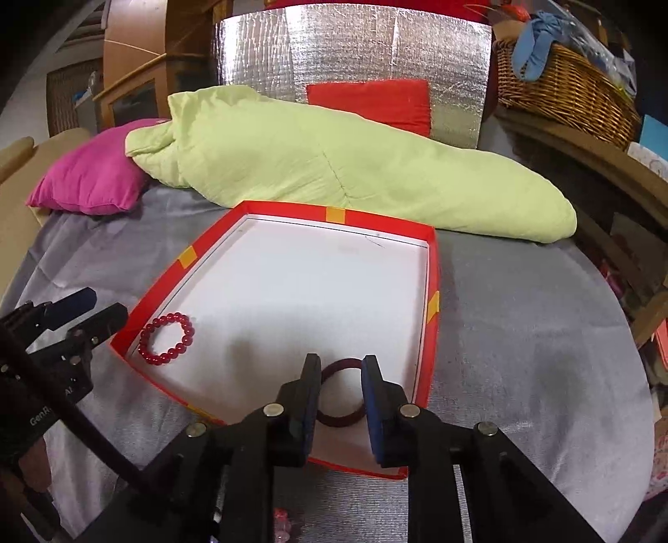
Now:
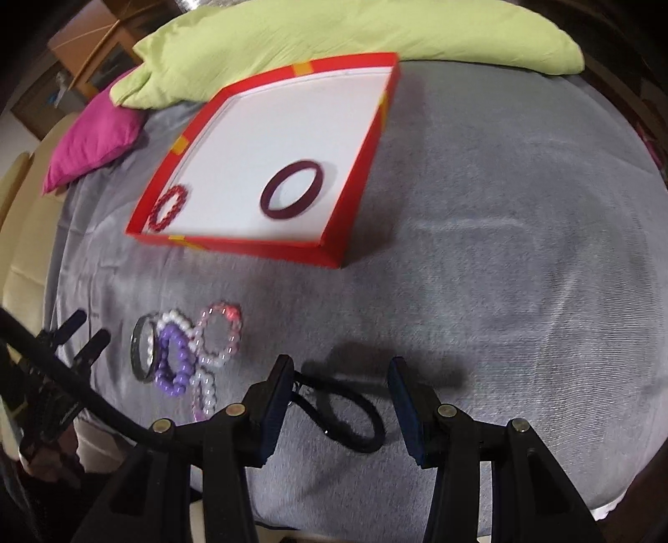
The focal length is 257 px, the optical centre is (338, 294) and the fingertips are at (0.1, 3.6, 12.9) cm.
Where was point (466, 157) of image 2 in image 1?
[492, 365]
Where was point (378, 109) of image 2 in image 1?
[432, 317]
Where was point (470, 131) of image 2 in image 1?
[492, 332]
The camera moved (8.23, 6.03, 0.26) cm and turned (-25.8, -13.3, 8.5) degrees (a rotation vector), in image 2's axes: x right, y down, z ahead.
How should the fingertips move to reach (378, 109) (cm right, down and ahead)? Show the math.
In image 1: (432, 317)
Lens distortion: large, but it has little effect on this depth
With the camera's turn undone = (432, 317) rotated by (25.8, 13.3, -8.5) degrees = (513, 168)
Parallax in x = 513 − 378 = 135 px
Pixels from centre = 513 − 338 = 175 px
Depth = (focal length × move right − pixels from centre × move ahead) ÷ parallax = (257 × 8.23 − 175 × 0.26) ÷ 135 = (2115.11 − 45.5) ÷ 135 = 2069.61 ÷ 135 = 15.3 cm
Right of the camera ≈ 3.0 cm
Down from the camera ≈ -13.7 cm
From the fingertips = (right, down, depth) − fingertips = (3.0, -13.7, 15.3) − (0.1, 3.6, 12.9) = (2.9, -17.3, 2.4) cm
Between the fingers? no
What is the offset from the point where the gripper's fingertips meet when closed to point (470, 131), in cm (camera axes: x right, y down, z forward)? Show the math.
In image 1: (492, 332)
Lens distortion: large, but it has little effect on this depth
With the camera's turn undone = (492, 332) rotated by (25.8, 13.3, -8.5) degrees = (599, 173)
Parallax in x = 599 − 470 = 129 px
Pixels from centre = 599 − 338 = 261 px
Depth = (focal length × move right − pixels from centre × move ahead) ÷ parallax = (257 × 8.23 − 261 × 0.26) ÷ 129 = (2115.11 − 67.86) ÷ 129 = 2047.25 ÷ 129 = 15.9 cm
Right of the camera ≈ 10.9 cm
Down from the camera ≈ -13.4 cm
From the fingertips = (right, down, depth) − fingertips = (10.9, -13.4, 15.9) − (0.1, 3.6, 12.9) = (10.8, -17.0, 3.0) cm
Between the fingers? no
